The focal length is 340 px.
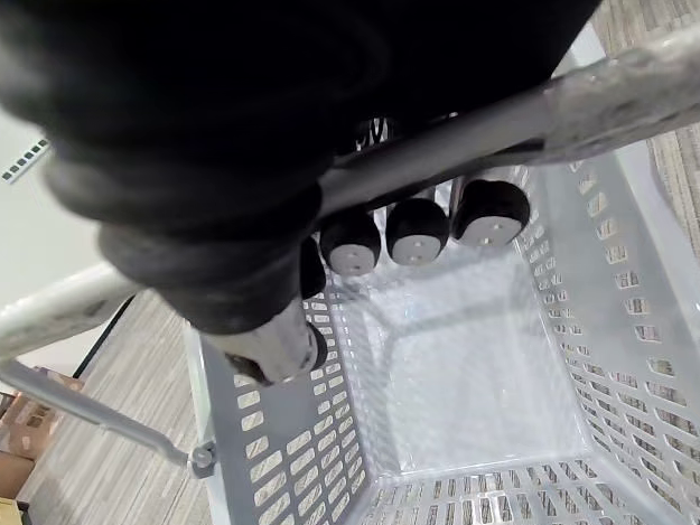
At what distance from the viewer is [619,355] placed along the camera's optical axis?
19.2 centimetres

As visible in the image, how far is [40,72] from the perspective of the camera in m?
0.039

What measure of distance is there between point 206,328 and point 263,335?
1.2cm

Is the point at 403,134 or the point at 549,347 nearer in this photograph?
the point at 403,134

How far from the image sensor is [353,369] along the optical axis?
1.176ft

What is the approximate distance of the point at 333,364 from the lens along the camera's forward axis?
34.3 cm

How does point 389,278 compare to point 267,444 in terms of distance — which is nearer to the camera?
point 267,444

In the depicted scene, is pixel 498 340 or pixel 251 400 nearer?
pixel 251 400

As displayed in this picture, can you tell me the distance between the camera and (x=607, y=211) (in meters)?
0.160

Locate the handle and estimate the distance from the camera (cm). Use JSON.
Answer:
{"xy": [619, 80], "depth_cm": 6.2}

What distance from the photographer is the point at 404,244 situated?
108 mm

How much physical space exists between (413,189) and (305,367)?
0.061m

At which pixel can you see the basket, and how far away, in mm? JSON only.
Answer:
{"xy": [619, 331], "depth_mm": 182}

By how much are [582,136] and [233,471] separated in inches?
8.34

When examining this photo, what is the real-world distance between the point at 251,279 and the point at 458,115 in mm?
52

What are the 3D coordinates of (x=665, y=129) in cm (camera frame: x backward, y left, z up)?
(-8.2, -7.4, 3.1)

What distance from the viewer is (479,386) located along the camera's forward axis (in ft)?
1.068

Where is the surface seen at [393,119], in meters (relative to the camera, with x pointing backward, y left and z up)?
(-0.070, -0.009, 0.029)

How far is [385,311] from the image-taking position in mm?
370
